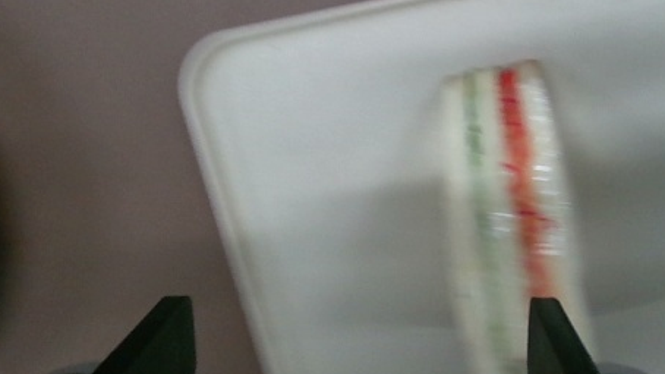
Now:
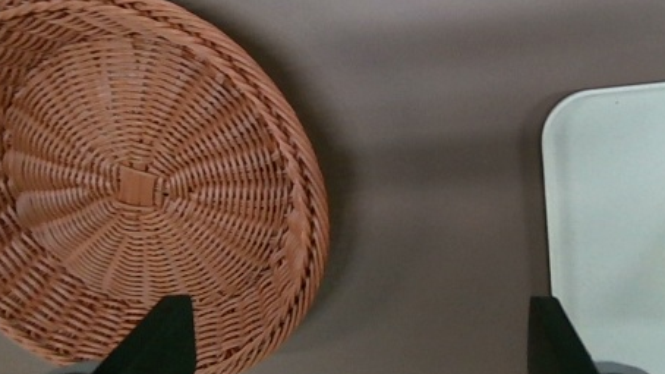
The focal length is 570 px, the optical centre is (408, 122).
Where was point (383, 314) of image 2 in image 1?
[72, 338]
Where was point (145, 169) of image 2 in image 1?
out of view
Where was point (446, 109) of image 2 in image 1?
[79, 75]
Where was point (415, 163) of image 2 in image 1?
[61, 146]
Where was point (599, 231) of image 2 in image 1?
[294, 216]
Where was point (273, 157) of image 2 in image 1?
out of view
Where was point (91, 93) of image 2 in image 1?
out of view
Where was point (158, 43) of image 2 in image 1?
out of view
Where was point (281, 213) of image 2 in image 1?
out of view
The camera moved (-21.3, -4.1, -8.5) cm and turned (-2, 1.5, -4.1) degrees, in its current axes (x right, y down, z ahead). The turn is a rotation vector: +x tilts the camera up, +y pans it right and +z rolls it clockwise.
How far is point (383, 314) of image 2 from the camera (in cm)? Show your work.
Same point in image 1: (72, 338)
Lens distortion: small
Corrected for the turn = (72, 338) rotated by (2, -1.5, 4.1) degrees = (42, 294)
Disparity in x = 42 - 383 = -341 px
Pixels from centre = 42 - 408 = -366 px
Depth = (focal length × move right - pixels from centre × move ahead) / disparity = (570 × (-21.3) - (-366) × (-8.5)) / (-341) = (-12141 - 3111) / (-341) = -15252 / (-341) = 44.7 cm
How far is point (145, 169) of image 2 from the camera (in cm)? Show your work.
Same point in image 1: out of view, so can't triangulate
Estimated depth ≈ 40.6 cm
